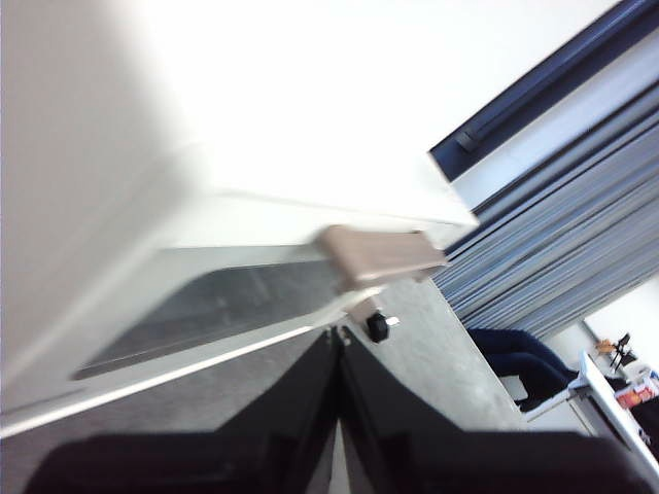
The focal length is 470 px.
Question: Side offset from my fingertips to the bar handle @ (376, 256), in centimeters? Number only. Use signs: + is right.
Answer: 1.7

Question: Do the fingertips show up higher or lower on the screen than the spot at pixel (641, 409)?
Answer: Higher.

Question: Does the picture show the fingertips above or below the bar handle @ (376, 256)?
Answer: Below.

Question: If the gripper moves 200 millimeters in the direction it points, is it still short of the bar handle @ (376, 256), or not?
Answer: No.

